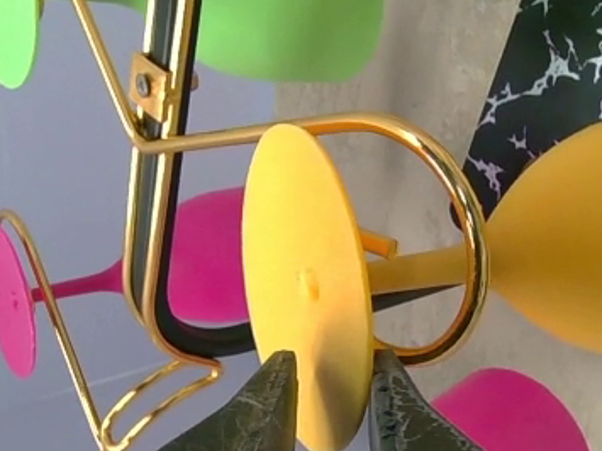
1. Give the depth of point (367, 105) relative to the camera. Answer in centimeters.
54.7
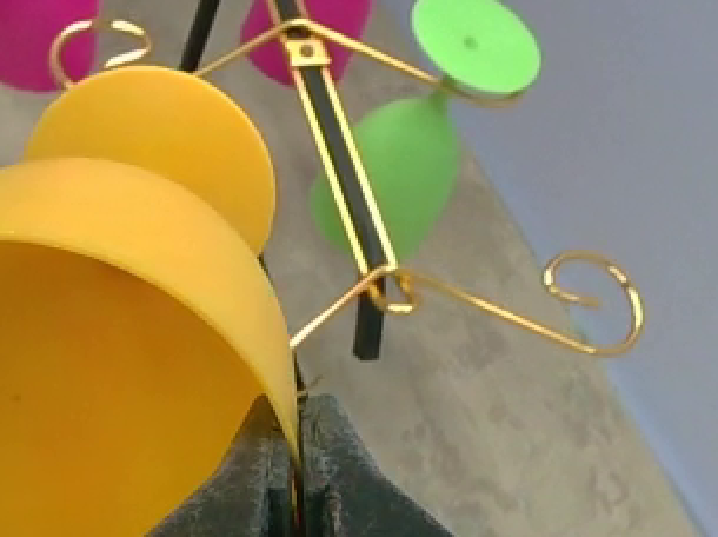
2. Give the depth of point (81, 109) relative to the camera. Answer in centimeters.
26.0
